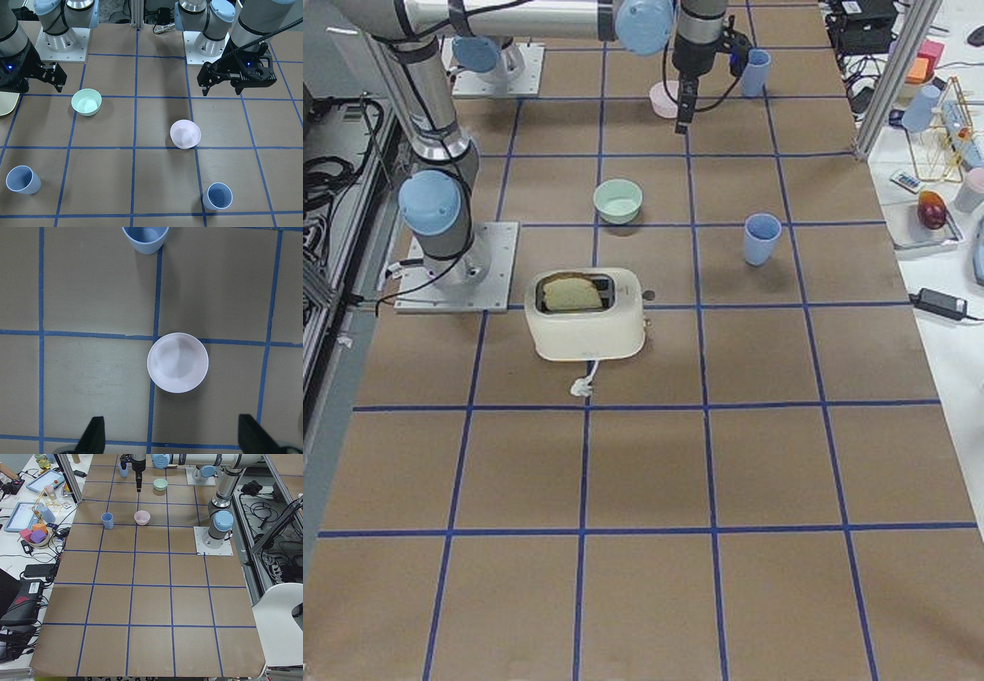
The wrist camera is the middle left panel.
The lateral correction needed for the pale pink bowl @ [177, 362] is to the right.
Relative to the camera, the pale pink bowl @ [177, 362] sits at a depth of 46.6 cm.
